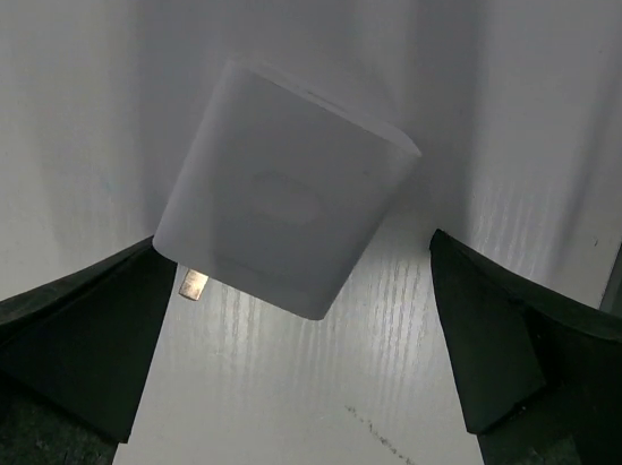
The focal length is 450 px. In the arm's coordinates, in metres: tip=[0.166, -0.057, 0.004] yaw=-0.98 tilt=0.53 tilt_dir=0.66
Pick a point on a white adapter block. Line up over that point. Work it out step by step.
White adapter block: pixel (286, 206)
Where the gripper would land: (301, 246)
Offset right in the image ~ -0.001 m
Offset up in the image ~ 0.025 m
Image right, in the arm's axes = (cos(yaw), sin(yaw)) = (cos(-0.98), sin(-0.98)) = (0.557, -0.830)
Image up, in the arm's axes = (-sin(yaw), cos(yaw)) = (0.830, 0.557)
Move = offset right * image right + offset up * image up = -0.001 * (0.557, -0.830) + 0.025 * (0.830, 0.557) = (0.020, 0.015) m
Target = tip + move = (0.166, -0.057) + (0.020, 0.015) = (0.186, -0.042) m
Distance to move = sqrt(0.020**2 + 0.015**2) = 0.025 m
Lined up before moving (within 0.02 m)? 0.025 >= 0.02, so no
